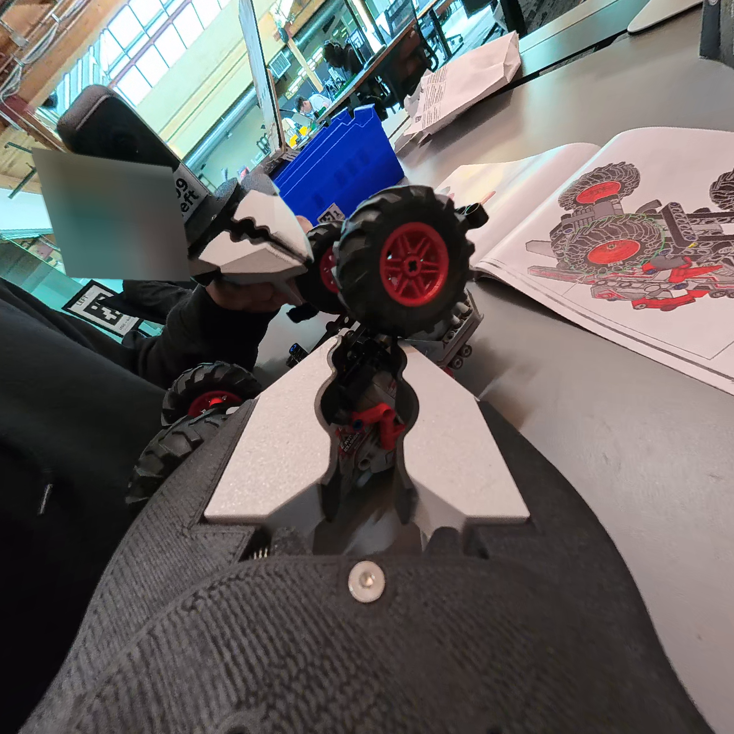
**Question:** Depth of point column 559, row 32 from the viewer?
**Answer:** 17.0in

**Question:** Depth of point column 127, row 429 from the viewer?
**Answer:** 9.8in

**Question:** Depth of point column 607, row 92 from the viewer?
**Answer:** 10.7in

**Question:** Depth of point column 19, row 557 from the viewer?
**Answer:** 6.0in

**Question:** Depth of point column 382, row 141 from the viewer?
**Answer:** 18.0in

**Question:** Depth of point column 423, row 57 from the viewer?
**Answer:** 115.4in

